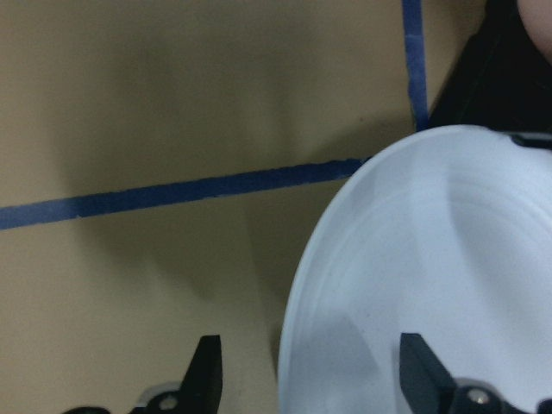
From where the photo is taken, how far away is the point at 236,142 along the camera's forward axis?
0.188 m

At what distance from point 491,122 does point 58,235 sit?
0.680 feet

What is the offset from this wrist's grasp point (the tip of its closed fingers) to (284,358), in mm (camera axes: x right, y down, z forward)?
(-10, -3, -15)

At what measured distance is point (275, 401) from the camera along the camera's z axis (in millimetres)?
211

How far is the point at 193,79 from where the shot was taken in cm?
18.1

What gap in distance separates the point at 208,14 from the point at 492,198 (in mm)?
154

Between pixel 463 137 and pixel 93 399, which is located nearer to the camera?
pixel 463 137

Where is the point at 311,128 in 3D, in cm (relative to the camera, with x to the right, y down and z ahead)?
(1.6, -3.9, 19.3)

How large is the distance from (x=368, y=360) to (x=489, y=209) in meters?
0.089

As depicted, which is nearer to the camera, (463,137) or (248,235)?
(463,137)

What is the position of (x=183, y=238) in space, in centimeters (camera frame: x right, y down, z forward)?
(-4.5, 1.4, 19.0)

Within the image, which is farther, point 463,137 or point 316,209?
point 316,209

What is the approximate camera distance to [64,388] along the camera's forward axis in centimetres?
19.2

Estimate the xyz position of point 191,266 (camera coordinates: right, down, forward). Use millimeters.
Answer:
(-42, 28, 193)

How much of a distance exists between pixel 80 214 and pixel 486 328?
20.0 centimetres

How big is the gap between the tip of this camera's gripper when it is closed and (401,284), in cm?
5.5

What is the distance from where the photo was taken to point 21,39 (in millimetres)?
167

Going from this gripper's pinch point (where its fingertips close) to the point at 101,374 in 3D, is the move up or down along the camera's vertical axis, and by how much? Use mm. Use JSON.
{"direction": "down", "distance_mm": 24}

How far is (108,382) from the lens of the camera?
0.642ft

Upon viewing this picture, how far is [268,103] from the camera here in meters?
0.188

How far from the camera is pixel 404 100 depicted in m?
0.199

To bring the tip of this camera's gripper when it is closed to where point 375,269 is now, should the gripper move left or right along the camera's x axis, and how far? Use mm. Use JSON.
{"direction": "right", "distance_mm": 31}

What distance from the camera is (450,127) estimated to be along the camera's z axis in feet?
0.541

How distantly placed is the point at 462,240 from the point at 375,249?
4.5cm

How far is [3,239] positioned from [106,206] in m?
0.047
